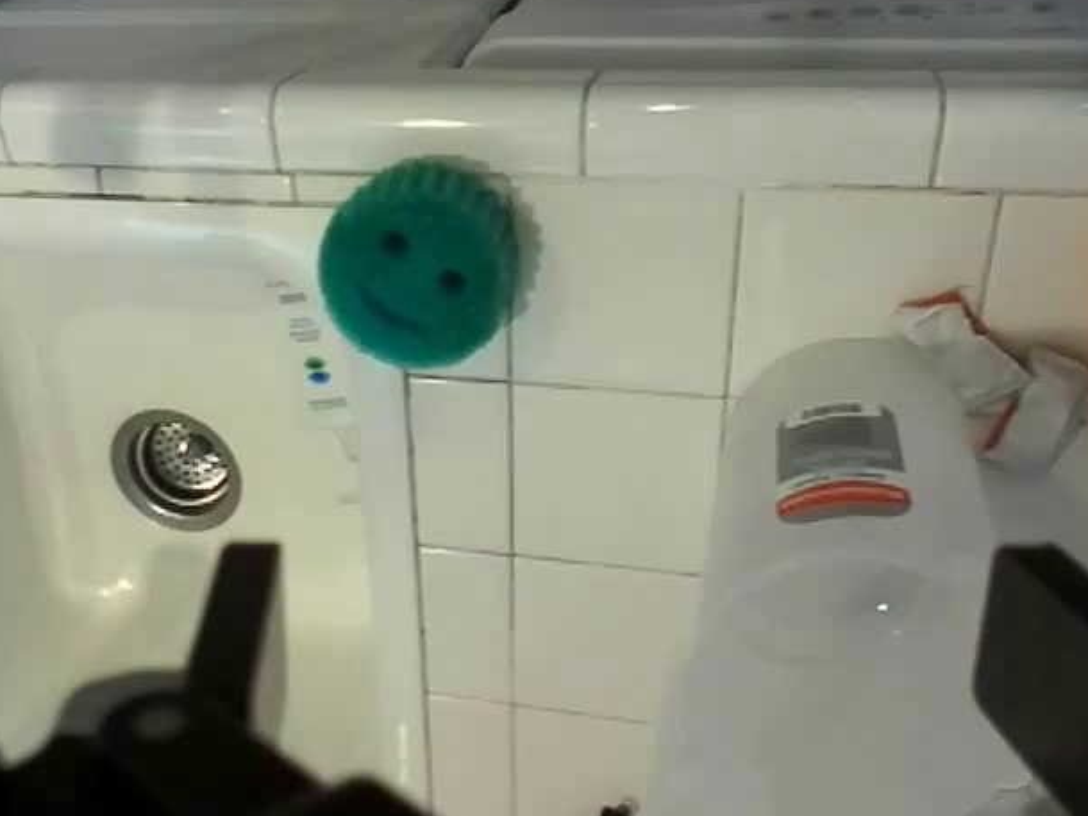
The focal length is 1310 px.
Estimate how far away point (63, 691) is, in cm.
106.2
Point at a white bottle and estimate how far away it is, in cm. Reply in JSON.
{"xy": [829, 736], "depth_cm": 55.4}
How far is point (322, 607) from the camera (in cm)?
107.0
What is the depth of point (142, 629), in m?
1.117
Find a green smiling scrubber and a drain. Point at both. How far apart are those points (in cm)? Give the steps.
Green smiling scrubber: at (417, 254), depth ≈ 63.3 cm
Drain: at (170, 456), depth ≈ 106.3 cm
Gap across the image ≈ 21.7 cm
Depth gap = 106.3 − 63.3 = 43.0 cm
Total distance = √(gap across the image² + depth gap²) = √(21.7² + 43.0²) = 48.2 cm
